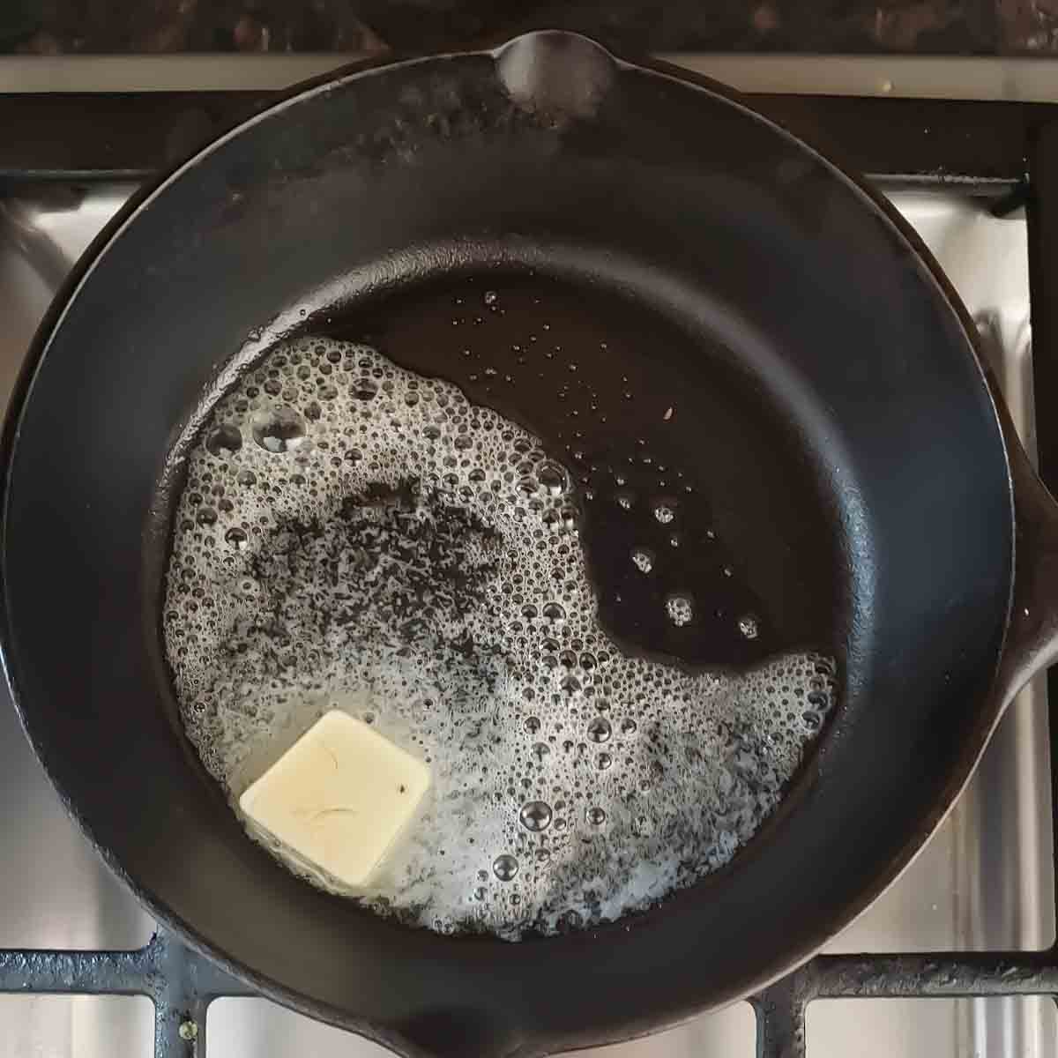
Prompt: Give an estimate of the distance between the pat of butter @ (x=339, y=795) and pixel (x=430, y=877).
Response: The estimated distance from pixel (x=430, y=877) to the pat of butter @ (x=339, y=795) is 3.8 centimetres.

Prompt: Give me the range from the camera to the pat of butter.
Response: The scene depth at the pat of butter is 46.1 centimetres.

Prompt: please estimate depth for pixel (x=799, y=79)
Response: Looking through the camera, pixel (x=799, y=79) is about 48.7 centimetres away.

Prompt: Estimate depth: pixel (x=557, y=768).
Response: Relative to the camera, pixel (x=557, y=768) sits at a depth of 48.8 centimetres.

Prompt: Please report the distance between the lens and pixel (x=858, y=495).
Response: Relative to the camera, pixel (x=858, y=495) sits at a depth of 50.4 centimetres.

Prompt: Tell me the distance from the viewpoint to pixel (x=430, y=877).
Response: The z-distance from the camera to pixel (x=430, y=877) is 48.0 centimetres.

